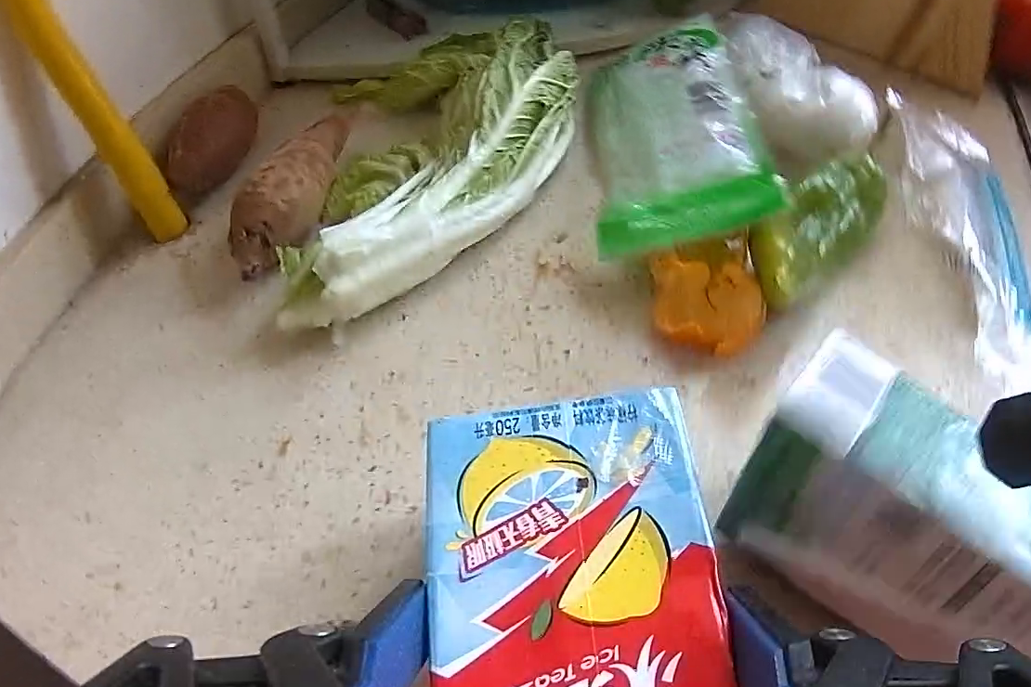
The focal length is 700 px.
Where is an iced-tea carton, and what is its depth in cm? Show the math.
Pixel: (579, 581)
Edges: (429, 615), (721, 596)
Size in pixels = sqrt((721 - 429)**2 + (615 - 596)**2) = 293 px
Physical size ~ 6.0 cm
Depth = focal length * physical size / size in pixels = 700 * 6.0 / 293 = 14.3 cm
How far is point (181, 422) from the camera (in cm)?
22.1
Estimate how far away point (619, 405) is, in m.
0.161
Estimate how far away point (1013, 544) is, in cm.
12.7
